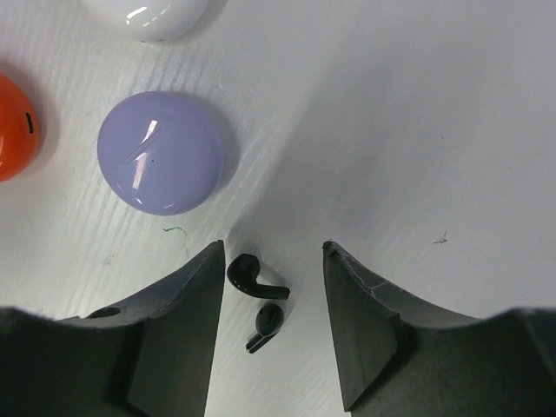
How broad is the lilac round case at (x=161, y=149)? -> 4.8 centimetres
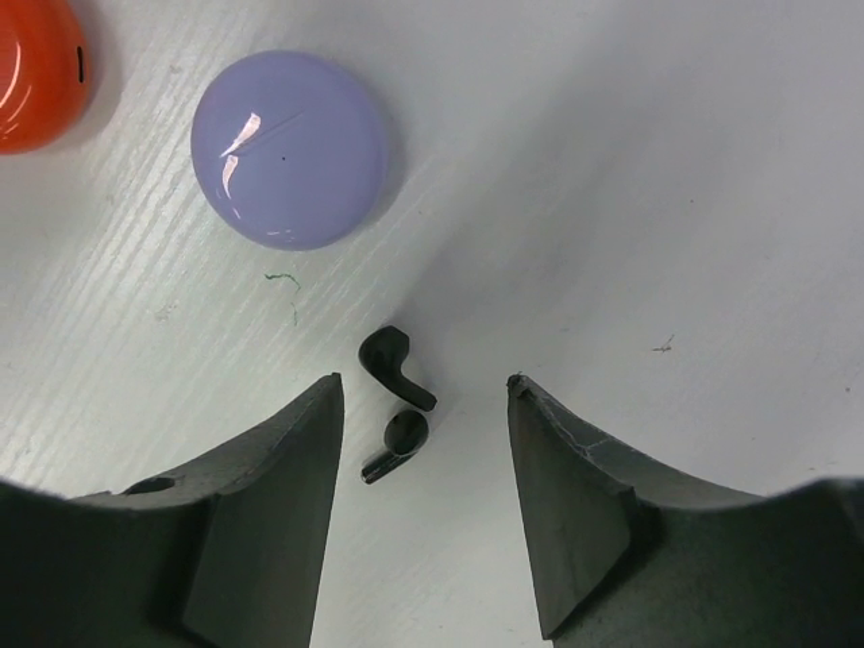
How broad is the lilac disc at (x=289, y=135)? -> 4.8 centimetres
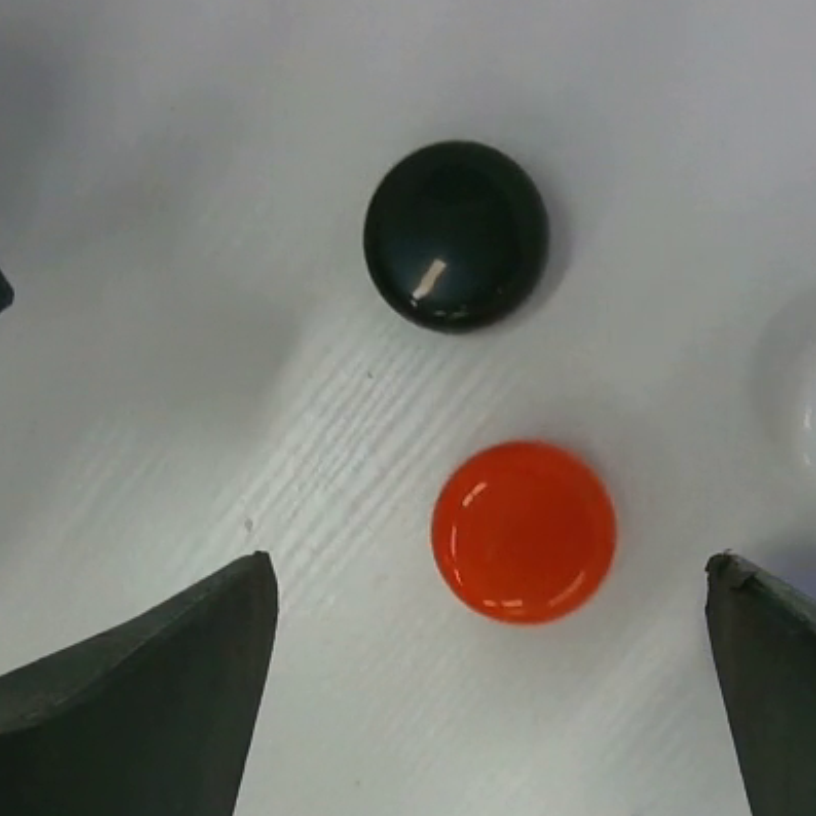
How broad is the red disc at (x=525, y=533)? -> 4.8 centimetres
